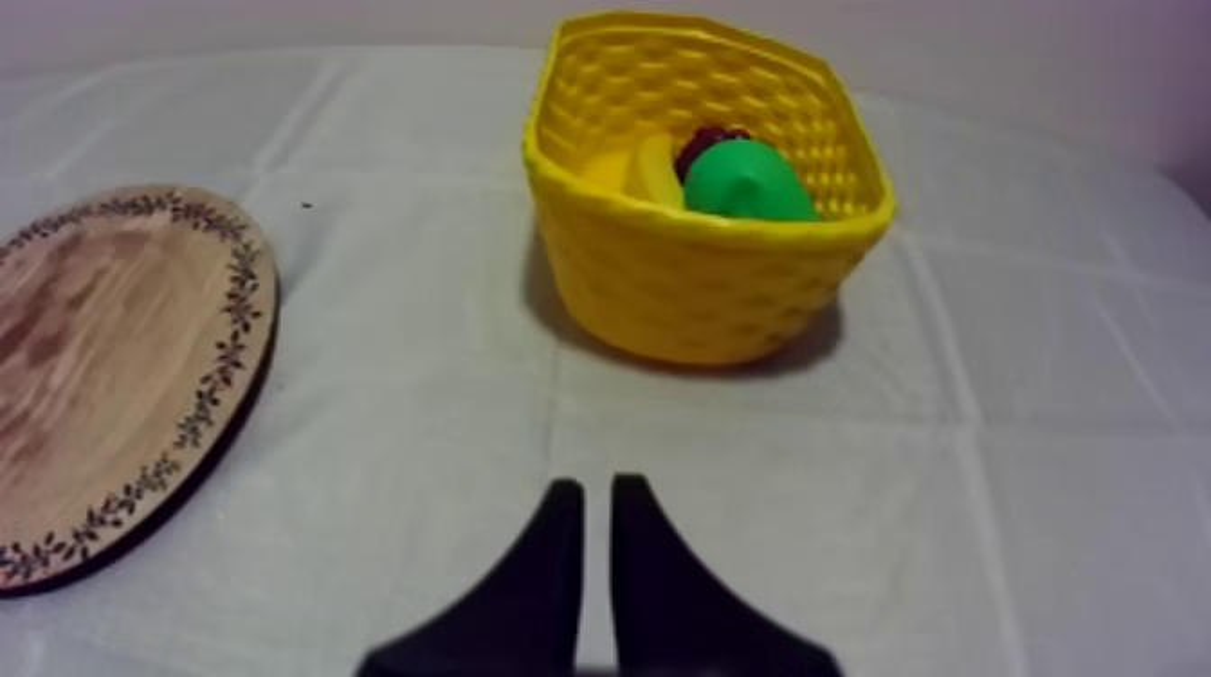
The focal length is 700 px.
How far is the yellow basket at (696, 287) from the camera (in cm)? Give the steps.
Physical span ~ 16.2 cm
Opposite edges: (525, 144), (873, 246)
Apparent span = sqrt((873 - 525)**2 + (246 - 144)**2) = 363 px
Depth = focal length * physical span / apparent span = 700 * 16.2 / 363 = 31.2 cm
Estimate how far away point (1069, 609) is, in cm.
28.2
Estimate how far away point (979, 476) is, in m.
0.334
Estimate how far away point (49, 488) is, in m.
0.259
